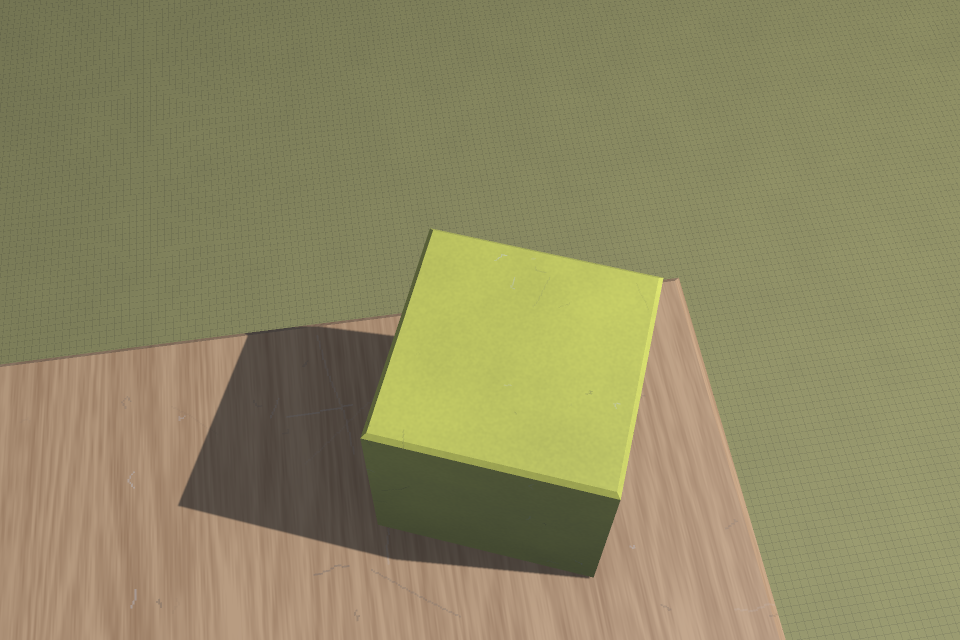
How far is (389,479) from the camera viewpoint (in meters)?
0.229

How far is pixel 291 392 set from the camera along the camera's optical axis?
0.276 metres

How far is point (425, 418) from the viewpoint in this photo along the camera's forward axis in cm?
21.5

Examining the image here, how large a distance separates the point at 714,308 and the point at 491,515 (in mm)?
1056

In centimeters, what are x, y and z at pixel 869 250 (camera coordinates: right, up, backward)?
(46.8, 8.4, -129.6)

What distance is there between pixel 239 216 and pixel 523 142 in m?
0.367

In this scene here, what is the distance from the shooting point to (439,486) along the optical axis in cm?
22.6

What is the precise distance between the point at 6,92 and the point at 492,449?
4.534 ft

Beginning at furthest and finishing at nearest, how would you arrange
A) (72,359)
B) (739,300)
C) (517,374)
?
(739,300)
(72,359)
(517,374)

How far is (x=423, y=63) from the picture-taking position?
1.439 meters

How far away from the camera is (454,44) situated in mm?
1457

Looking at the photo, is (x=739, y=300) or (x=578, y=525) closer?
(x=578, y=525)

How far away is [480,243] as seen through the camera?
0.236 metres

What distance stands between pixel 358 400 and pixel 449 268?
58 mm

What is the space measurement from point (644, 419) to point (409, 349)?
7.8 cm

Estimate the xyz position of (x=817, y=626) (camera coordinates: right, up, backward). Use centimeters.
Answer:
(33.4, -30.4, -106.8)

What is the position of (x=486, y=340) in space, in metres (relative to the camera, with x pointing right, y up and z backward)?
(0.001, -0.004, -0.224)

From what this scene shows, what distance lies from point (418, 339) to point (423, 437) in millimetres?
22

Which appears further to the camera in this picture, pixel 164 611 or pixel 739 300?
pixel 739 300

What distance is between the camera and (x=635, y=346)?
8.81 inches

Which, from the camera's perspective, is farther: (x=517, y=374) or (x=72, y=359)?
(x=72, y=359)

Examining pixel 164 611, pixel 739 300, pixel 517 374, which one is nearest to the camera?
pixel 517 374

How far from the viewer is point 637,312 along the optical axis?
0.748ft
